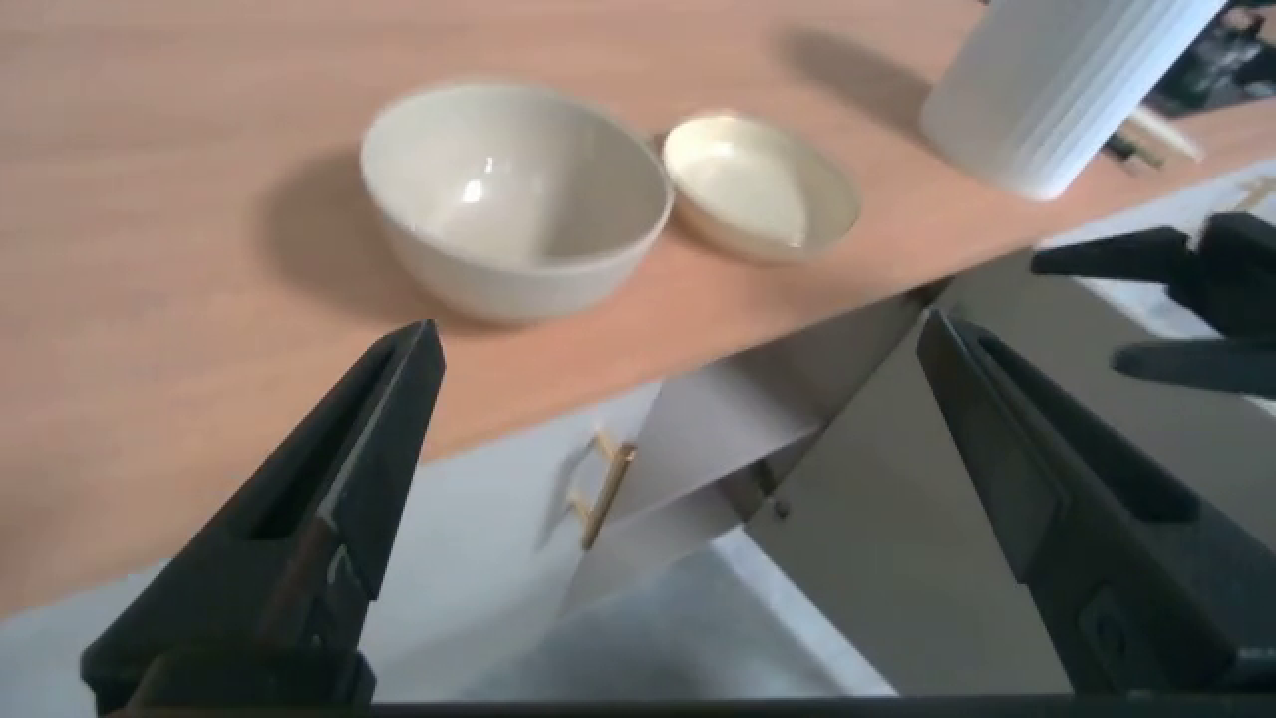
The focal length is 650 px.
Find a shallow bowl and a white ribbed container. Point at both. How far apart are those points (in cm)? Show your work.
Shallow bowl: at (760, 184), depth ≈ 40.6 cm
White ribbed container: at (1065, 80), depth ≈ 41.4 cm
Difference in the image plane ≈ 21.0 cm
Depth difference = 41.4 - 40.6 = 0.8 cm
Distance = √(difference in the image plane² + depth difference²) = √(21.0² + 0.8²) = 21.0 cm
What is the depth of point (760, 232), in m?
0.338
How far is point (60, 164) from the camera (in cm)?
26.6
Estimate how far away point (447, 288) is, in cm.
25.3
